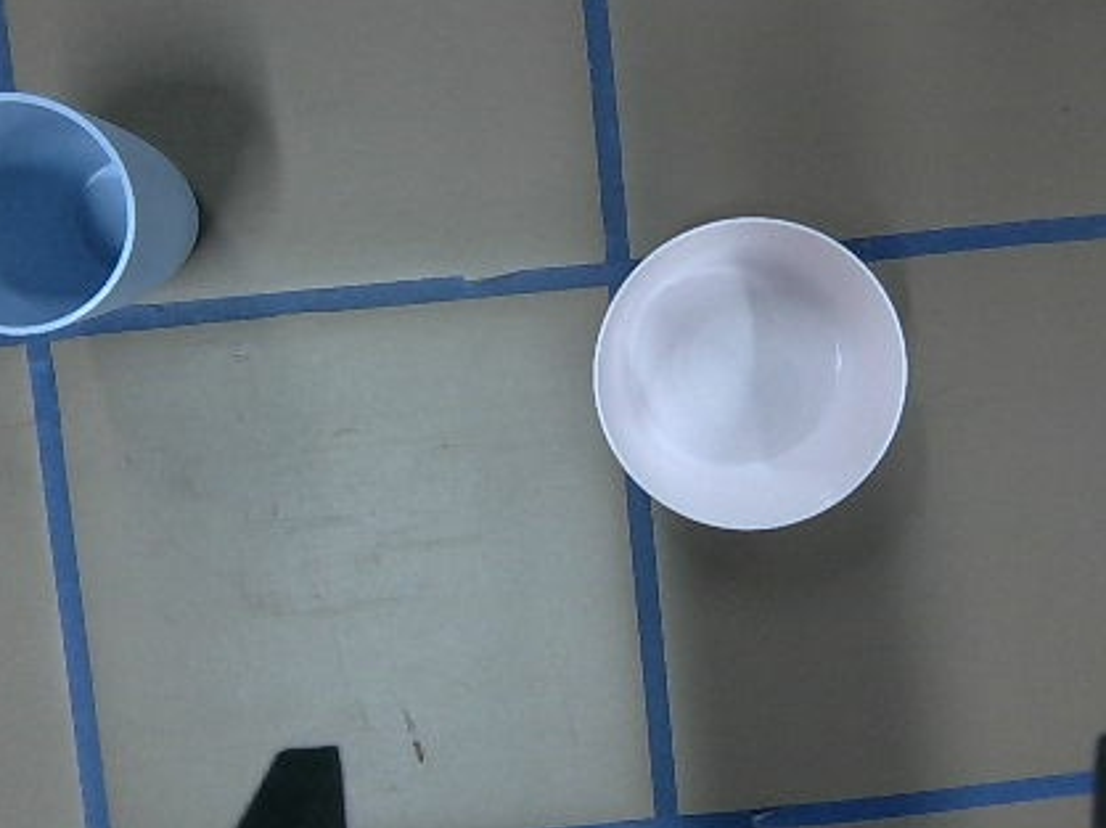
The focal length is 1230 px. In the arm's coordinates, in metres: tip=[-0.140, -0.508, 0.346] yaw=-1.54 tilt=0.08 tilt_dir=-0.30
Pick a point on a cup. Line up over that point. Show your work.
Cup: pixel (41, 218)
Spot straight below the gripper: (632, 446)
Offset right in the image ≈ -0.229 m
Offset up in the image ≈ 0.094 m
Image right, in the arm's axes = (cos(yaw), sin(yaw)) = (cos(-1.54), sin(-1.54)) = (0.031, -1.000)
Image up, in the arm's axes = (-sin(yaw), cos(yaw)) = (1.000, 0.031)
Move = offset right * image right + offset up * image up = -0.229 * (0.031, -1.000) + 0.094 * (1.000, 0.031) = (0.087, 0.232) m
Target = tip + move = (-0.140, -0.508) + (0.087, 0.232) = (-0.053, -0.276) m
Length of the move = sqrt(0.087^2 + 0.232^2) = 0.248 m
Lined up to begin with (within 0.02 m)? 0.248 >= 0.02, so no
